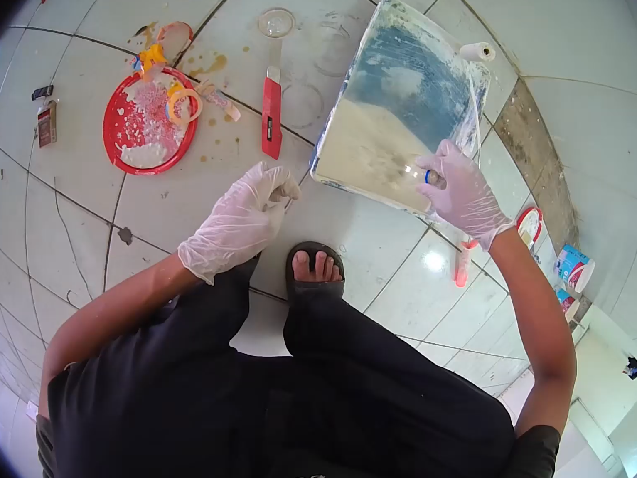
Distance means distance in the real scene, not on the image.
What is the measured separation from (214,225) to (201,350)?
0.152 metres

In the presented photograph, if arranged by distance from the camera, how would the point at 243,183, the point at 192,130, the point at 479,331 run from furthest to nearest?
the point at 479,331, the point at 192,130, the point at 243,183

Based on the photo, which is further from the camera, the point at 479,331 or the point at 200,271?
the point at 479,331

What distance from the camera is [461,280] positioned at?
617 mm

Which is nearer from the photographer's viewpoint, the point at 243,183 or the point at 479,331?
the point at 243,183

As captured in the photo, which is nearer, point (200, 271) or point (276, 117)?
point (200, 271)

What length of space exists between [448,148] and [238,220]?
0.276 m

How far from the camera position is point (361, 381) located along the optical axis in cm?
29.3

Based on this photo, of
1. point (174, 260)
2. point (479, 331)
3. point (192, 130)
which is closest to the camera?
point (174, 260)

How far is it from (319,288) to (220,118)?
34.8 cm

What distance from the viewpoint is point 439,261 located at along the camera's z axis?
602 mm

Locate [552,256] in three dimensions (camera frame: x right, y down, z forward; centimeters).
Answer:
(104.6, 7.5, 78.6)

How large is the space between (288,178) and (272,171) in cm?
2.5

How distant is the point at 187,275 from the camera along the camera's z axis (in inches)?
8.57

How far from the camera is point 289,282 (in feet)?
1.618

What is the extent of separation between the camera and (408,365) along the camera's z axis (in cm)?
28.5

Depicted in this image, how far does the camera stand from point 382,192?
44.2 centimetres

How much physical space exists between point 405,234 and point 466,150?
0.736 ft

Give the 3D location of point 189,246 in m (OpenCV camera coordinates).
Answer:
(-0.128, 0.006, 0.230)

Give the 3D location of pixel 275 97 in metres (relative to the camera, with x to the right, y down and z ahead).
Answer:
(-0.070, -0.220, 0.350)

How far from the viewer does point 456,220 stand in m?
0.293

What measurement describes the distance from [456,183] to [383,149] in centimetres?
17.9

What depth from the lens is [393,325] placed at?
0.665 metres
